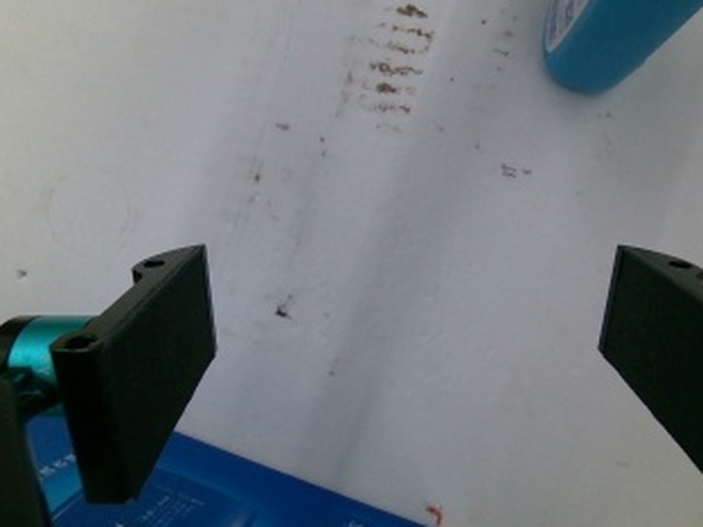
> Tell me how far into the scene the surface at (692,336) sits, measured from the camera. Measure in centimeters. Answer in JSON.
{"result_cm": 7.8}
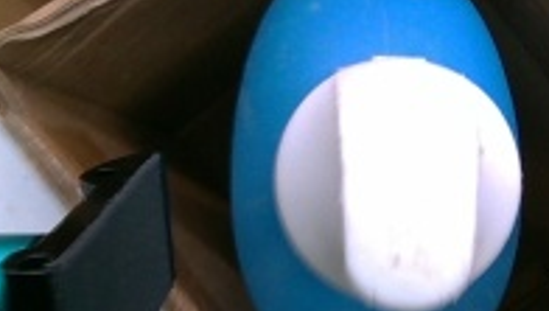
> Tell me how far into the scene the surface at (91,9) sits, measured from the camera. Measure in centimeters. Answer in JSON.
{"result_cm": 11.9}
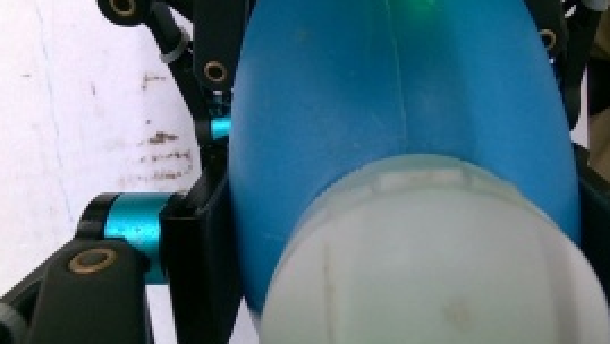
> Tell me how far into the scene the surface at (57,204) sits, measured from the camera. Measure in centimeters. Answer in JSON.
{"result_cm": 30.2}
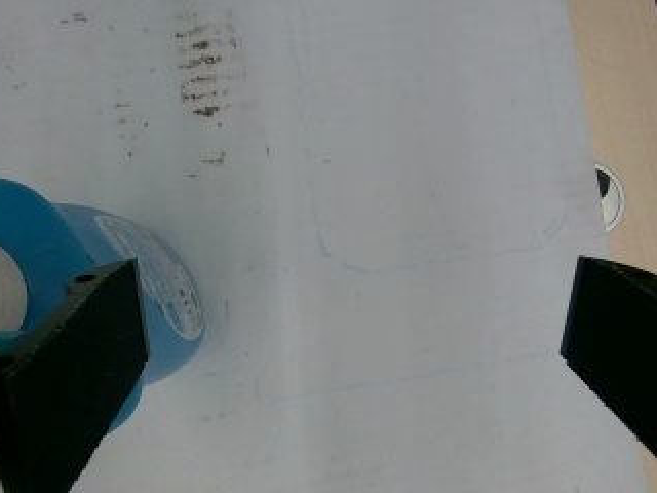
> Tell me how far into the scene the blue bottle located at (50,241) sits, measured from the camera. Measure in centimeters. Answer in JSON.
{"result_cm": 11.5}
